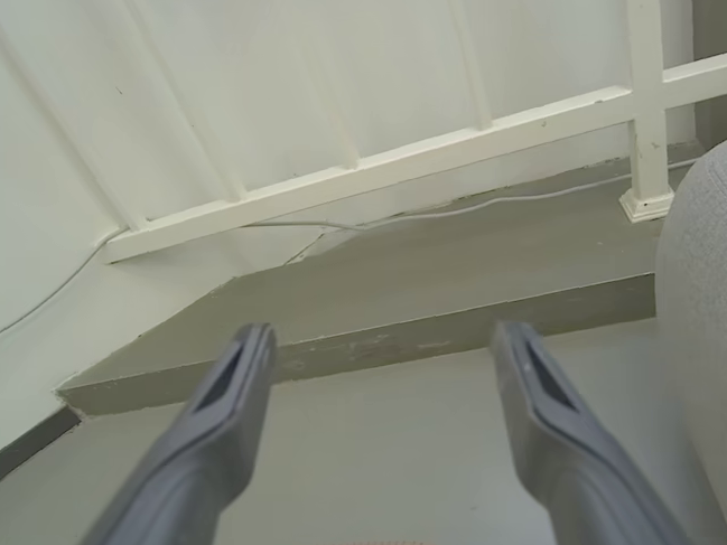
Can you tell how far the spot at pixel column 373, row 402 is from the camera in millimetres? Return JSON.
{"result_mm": 734}
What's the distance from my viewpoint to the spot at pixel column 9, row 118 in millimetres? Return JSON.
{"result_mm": 774}
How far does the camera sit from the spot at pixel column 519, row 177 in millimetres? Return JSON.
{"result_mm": 955}
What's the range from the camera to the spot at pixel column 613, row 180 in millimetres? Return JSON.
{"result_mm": 848}
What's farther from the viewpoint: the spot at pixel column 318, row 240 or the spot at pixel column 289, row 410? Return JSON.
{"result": "spot at pixel column 318, row 240"}
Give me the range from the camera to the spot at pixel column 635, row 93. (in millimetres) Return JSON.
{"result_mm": 667}
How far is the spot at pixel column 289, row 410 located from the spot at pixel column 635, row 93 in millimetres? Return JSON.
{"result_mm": 612}
